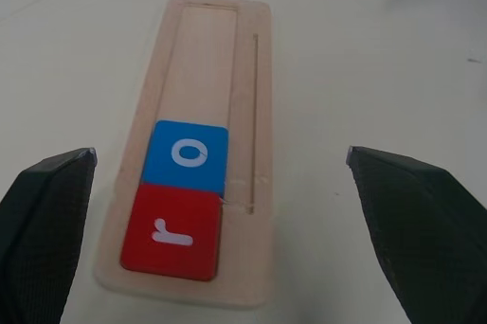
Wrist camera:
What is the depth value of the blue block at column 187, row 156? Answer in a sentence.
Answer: It's about 0.139 m away.
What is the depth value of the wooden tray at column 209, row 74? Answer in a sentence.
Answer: It's about 0.183 m away.
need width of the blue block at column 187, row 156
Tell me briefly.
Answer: 0.030 m or so.
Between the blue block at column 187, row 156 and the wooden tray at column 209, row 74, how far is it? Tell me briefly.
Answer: Approximately 0.059 m.
